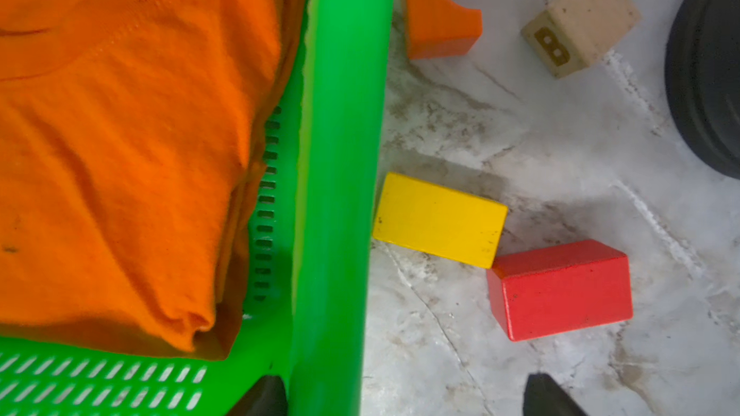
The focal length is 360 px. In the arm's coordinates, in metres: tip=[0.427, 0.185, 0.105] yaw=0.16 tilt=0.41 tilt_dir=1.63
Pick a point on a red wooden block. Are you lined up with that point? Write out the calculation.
Red wooden block: at (561, 289)
Going straight down, the gripper lands at: (403, 285)
Gap right in the picture: about 0.069 m
Gap up in the picture: about 0.006 m
Picture right, in the arm's axes = (cos(yaw), sin(yaw)) = (cos(0.16), sin(0.16)) = (0.987, 0.159)
Picture up, in the arm's axes = (-sin(yaw), cos(yaw)) = (-0.159, 0.987)
Move = gap right * picture right + gap up * picture up = 0.069 * (0.987, 0.159) + 0.006 * (-0.159, 0.987) = (0.067, 0.017) m
New position = tip + move = (0.427, 0.185) + (0.067, 0.017) = (0.494, 0.202) m
Length of the move = sqrt(0.067^2 + 0.017^2) = 0.069 m
Lined up (within 0.02 m)? 0.069 >= 0.02, so no
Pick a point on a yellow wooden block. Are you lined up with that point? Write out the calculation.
Yellow wooden block: at (438, 220)
Going straight down, the gripper lands at: (403, 285)
Gap right in the picture: about 0.015 m
Gap up in the picture: about 0.033 m
Picture right, in the arm's axes = (cos(yaw), sin(yaw)) = (cos(0.16), sin(0.16)) = (0.987, 0.159)
Picture up, in the arm's axes = (-sin(yaw), cos(yaw)) = (-0.159, 0.987)
Move = gap right * picture right + gap up * picture up = 0.015 * (0.987, 0.159) + 0.033 * (-0.159, 0.987) = (0.010, 0.035) m
New position = tip + move = (0.427, 0.185) + (0.010, 0.035) = (0.437, 0.220) m
Length of the move = sqrt(0.010^2 + 0.035^2) = 0.036 m
Lined up (within 0.02 m)? 0.036 >= 0.02, so no
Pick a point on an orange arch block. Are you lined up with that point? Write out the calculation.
Orange arch block: at (423, 9)
Going straight down, the gripper lands at: (403, 285)
Gap right in the picture: about 0.006 m
Gap up in the picture: about 0.114 m
Picture right, in the arm's axes = (cos(yaw), sin(yaw)) = (cos(0.16), sin(0.16)) = (0.987, 0.159)
Picture up, in the arm's axes = (-sin(yaw), cos(yaw)) = (-0.159, 0.987)
Move = gap right * picture right + gap up * picture up = 0.006 * (0.987, 0.159) + 0.114 * (-0.159, 0.987) = (-0.012, 0.113) m
New position = tip + move = (0.427, 0.185) + (-0.012, 0.113) = (0.415, 0.298) m
Length of the move = sqrt((-0.012)^2 + 0.113^2) = 0.114 m
Lined up (within 0.02 m)? 0.114 >= 0.02, so no
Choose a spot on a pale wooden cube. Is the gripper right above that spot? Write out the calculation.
Pale wooden cube: at (581, 18)
Going straight down, the gripper lands at: (403, 285)
Gap right in the picture: about 0.072 m
Gap up in the picture: about 0.113 m
Picture right, in the arm's axes = (cos(yaw), sin(yaw)) = (cos(0.16), sin(0.16)) = (0.987, 0.159)
Picture up, in the arm's axes = (-sin(yaw), cos(yaw)) = (-0.159, 0.987)
Move = gap right * picture right + gap up * picture up = 0.072 * (0.987, 0.159) + 0.113 * (-0.159, 0.987) = (0.053, 0.123) m
New position = tip + move = (0.427, 0.185) + (0.053, 0.123) = (0.480, 0.308) m
Length of the move = sqrt(0.053^2 + 0.123^2) = 0.134 m
Lined up (within 0.02 m)? 0.134 >= 0.02, so no
